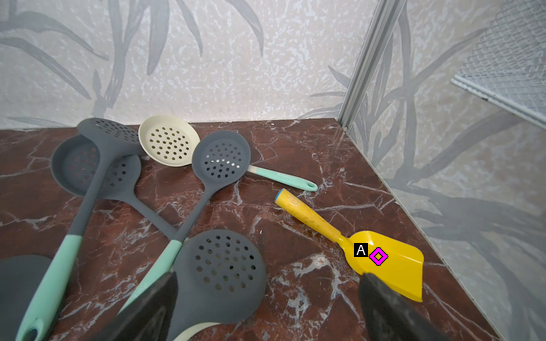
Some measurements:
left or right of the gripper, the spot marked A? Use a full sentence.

To bring the tool in line with the spot marked A, nudge it right.

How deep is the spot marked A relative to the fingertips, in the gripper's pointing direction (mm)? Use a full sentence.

Measured along the approach axis, the fingertips are short of the spot marked A by 116 mm.

